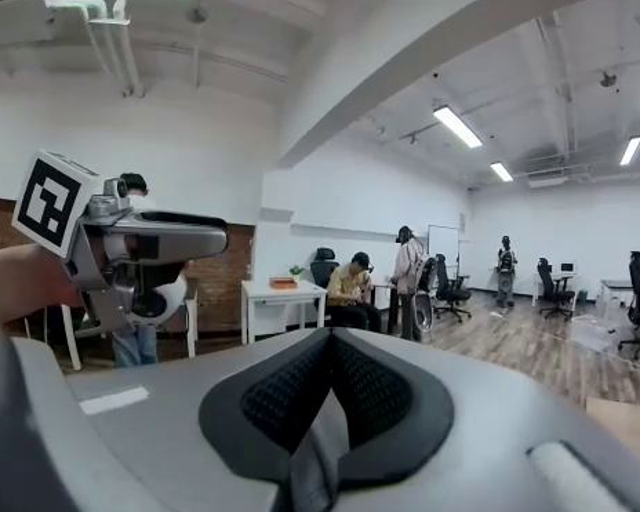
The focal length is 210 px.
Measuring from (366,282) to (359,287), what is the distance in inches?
6.15

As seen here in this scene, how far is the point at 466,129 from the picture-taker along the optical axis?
2115mm

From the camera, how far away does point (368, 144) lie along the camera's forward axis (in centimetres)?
331.6

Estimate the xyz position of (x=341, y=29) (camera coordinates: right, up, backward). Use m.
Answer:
(0.145, 1.738, -1.054)

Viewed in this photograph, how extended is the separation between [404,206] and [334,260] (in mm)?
1884

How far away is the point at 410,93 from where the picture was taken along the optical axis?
2235 millimetres

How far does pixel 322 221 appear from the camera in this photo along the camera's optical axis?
10.187 ft

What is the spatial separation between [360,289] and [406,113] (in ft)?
9.17

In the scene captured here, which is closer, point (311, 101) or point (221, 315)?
point (311, 101)

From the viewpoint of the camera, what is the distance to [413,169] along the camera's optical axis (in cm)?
391.8

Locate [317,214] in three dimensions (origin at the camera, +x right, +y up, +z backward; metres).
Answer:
(-0.034, 0.612, -3.062)

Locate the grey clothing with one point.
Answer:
[309, 465]

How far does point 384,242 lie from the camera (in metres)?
3.78

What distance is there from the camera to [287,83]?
2.01m

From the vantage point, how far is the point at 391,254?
389.7 centimetres

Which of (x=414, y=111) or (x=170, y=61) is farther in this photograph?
(x=414, y=111)

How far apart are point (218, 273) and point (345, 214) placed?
6.732 ft

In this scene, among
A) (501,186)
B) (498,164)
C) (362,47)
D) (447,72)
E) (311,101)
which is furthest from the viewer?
(501,186)
